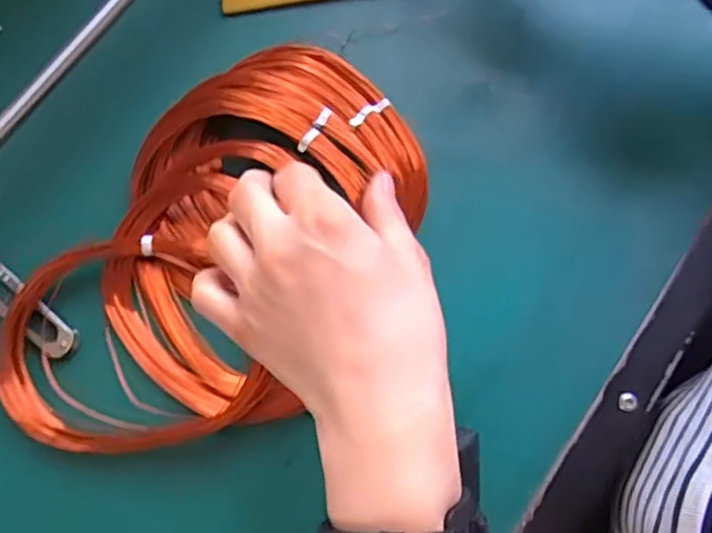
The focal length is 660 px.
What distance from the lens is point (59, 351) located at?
1.240 ft

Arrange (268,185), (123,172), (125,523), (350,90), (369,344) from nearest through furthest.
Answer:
1. (369,344)
2. (268,185)
3. (125,523)
4. (350,90)
5. (123,172)

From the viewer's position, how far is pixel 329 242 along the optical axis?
25.2cm

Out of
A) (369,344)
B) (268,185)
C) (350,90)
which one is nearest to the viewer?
(369,344)

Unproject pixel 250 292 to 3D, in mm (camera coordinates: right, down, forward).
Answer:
(-42, 10, 264)

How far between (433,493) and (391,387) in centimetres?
4.0

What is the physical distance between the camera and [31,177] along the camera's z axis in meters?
0.447

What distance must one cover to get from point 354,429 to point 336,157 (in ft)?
0.619

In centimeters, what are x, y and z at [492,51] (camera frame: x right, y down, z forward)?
(9.1, -14.3, 44.0)

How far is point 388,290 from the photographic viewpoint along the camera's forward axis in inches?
9.90

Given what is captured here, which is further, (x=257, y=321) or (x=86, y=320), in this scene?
(x=86, y=320)

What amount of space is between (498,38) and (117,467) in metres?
0.358

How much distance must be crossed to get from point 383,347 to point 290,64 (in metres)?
0.236

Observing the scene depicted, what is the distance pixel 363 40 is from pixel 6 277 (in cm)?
26.4

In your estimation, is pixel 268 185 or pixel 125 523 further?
pixel 125 523

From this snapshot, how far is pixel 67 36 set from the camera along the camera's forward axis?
0.476 m

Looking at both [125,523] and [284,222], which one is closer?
[284,222]

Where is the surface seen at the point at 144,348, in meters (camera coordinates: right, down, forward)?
(-0.121, 0.047, 0.379)

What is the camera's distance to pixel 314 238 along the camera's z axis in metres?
0.253

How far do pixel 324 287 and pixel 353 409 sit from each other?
0.047 meters

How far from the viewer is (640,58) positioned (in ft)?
1.444

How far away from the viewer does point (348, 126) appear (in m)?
0.392

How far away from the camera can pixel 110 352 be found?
1.247 ft
